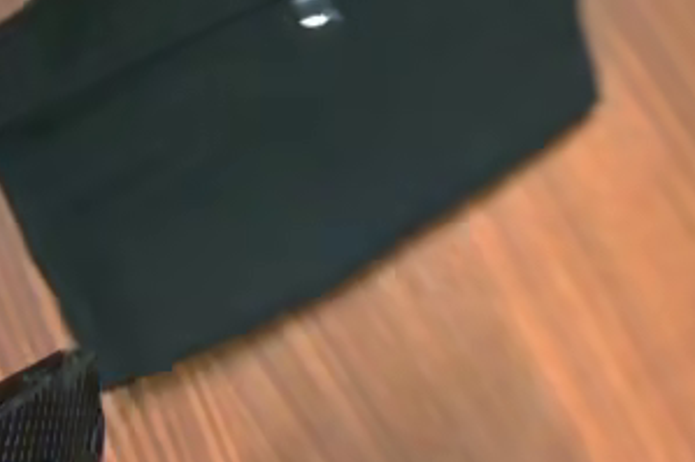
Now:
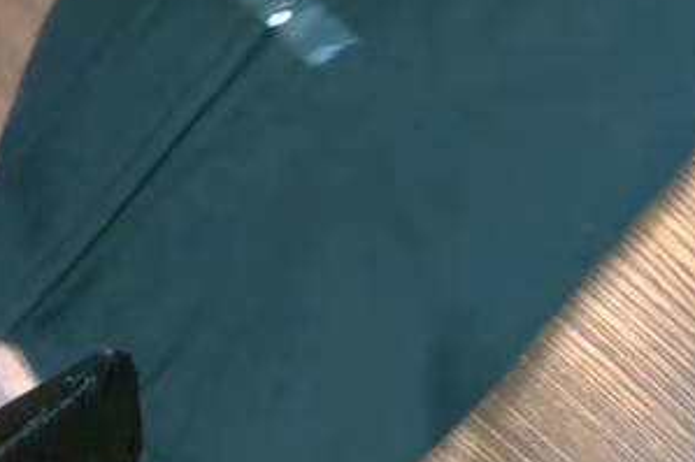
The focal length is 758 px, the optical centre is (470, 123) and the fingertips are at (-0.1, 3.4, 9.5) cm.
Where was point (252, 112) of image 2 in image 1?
[251, 40]
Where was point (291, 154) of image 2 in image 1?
[266, 77]
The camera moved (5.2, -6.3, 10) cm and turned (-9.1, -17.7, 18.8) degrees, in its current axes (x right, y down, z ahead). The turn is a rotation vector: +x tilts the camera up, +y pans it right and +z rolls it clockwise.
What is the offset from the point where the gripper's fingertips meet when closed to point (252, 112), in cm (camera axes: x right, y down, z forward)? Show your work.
Match in image 1: (251, 40)
Lens distortion: small
Without the rotation = (251, 40) rotated by (9.1, 17.7, -18.8) degrees = (451, -41)
Disparity in x = 451 − 252 = 199 px
Pixels from centre = 451 − 470 = -19 px
Depth = (focal length × move right − pixels from centre × move ahead) / disparity = (758 × 5.2 − (-19) × 10) / 199 = (3941.6 − (-190)) / 199 = 4131.6 / 199 = 20.8 cm
Right of the camera = (x − centre x) × depth / focal length = (252 − 470) × 20.8 / 758 = -6.0 cm
Down from the camera = (y − centre y) × depth / focal length = (112 − 123) × 20.8 / 758 = -0.3 cm
Offset = (right, down, depth) − fingertips = (-6.0, -0.3, 20.8) − (-0.1, 3.4, 9.5) = (-5.9, -3.7, 11.3) cm
Would the fingertips close on that exact spot? no
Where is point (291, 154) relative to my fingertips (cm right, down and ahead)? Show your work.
Match in image 1: (266, 77)
Lens distortion: small
Without the rotation = (266, 77) rotated by (9.1, 17.7, -18.8) degrees = (477, -11)
Disparity in x = 477 − 291 = 186 px
Pixels from centre = 477 − 470 = 7 px
Depth = (focal length × move right − pixels from centre × move ahead) / disparity = (758 × 5.2 − 7 × 10) / 186 = (3941.6 − 70) / 186 = 3871.6 / 186 = 20.8 cm
Right of the camera = (x − centre x) × depth / focal length = (291 − 470) × 20.8 / 758 = -4.9 cm
Down from the camera = (y − centre y) × depth / focal length = (154 − 123) × 20.8 / 758 = 0.9 cm
Offset = (right, down, depth) − fingertips = (-4.9, 0.9, 20.8) − (-0.1, 3.4, 9.5) = (-4.8, -2.5, 11.3) cm
Would the fingertips close on that exact spot? no
